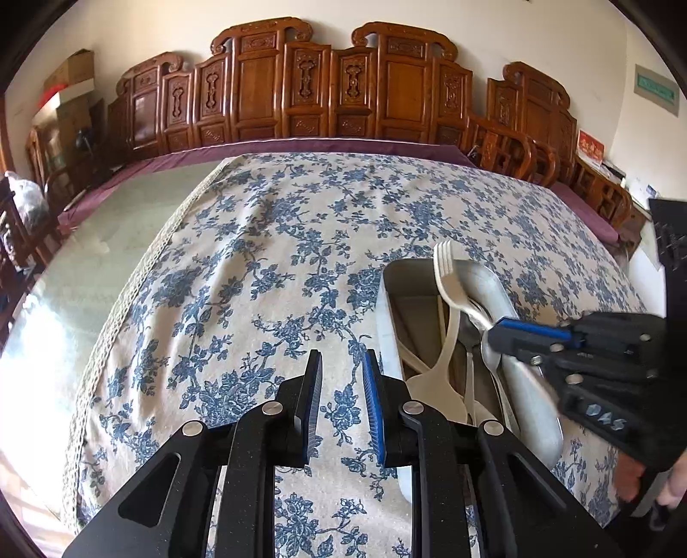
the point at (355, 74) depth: 91.8 cm
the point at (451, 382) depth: 20.9 cm
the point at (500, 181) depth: 57.2 cm
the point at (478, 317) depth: 16.2 cm
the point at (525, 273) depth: 32.3 cm
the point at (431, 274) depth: 25.4 cm
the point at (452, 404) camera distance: 17.8 cm
